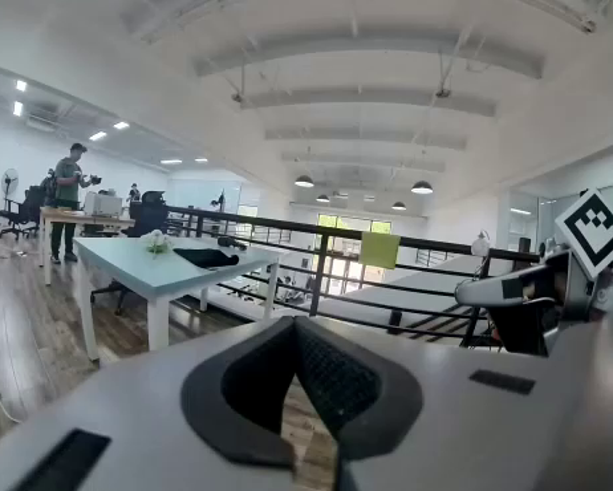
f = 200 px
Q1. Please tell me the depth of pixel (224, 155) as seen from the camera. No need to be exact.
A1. around 4.0 m

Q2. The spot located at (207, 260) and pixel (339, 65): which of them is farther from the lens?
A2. pixel (339, 65)

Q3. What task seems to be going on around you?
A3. It's not clear exactly, but a person standing in the office is holding up some equipment in their hands, perhaps operating or testing it.

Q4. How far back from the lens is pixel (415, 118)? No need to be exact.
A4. around 3.7 m

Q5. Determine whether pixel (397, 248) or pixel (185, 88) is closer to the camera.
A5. pixel (397, 248)

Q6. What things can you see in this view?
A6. I can see a table with a dark item and a small whitish object on it, a black railing, office chairs, a standing person, hanging lamps, a fan and a black-and-white square marker.

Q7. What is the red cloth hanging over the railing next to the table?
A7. The cloth-like item hanging over the railing is yellow-green, not red.

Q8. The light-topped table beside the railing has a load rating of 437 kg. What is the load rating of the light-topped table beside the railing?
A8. The table's load rating is 437 kg.

